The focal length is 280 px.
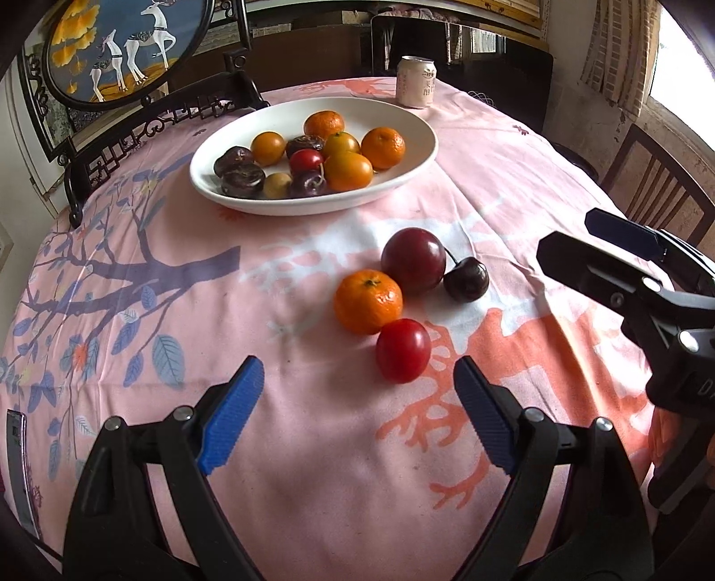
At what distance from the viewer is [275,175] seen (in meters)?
0.203

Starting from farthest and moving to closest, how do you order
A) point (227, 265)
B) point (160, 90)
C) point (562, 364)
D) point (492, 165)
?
point (160, 90) → point (492, 165) → point (227, 265) → point (562, 364)

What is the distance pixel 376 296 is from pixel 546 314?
124mm

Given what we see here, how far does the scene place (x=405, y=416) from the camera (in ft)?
0.424

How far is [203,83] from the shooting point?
0.318m

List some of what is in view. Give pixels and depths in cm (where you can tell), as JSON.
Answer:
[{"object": "white oval ceramic plate", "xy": [420, 157]}, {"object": "small orange mandarin", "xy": [368, 301], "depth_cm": 13.9}]

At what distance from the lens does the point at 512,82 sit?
3.826 ft

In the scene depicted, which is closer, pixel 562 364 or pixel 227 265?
pixel 562 364

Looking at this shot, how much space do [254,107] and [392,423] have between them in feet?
1.680

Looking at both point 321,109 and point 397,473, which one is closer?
point 397,473

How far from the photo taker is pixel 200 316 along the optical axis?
163 millimetres

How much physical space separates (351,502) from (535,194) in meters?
0.313

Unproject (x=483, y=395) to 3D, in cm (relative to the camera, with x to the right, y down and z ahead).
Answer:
(4.4, 3.9, 8.4)

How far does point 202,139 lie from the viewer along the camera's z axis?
13.32 inches

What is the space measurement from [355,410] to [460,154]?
290 mm

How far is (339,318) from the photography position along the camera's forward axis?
0.148m

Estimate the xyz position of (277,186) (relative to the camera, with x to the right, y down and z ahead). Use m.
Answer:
(-0.063, -0.077, 0.202)

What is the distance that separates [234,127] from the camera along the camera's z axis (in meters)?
0.280
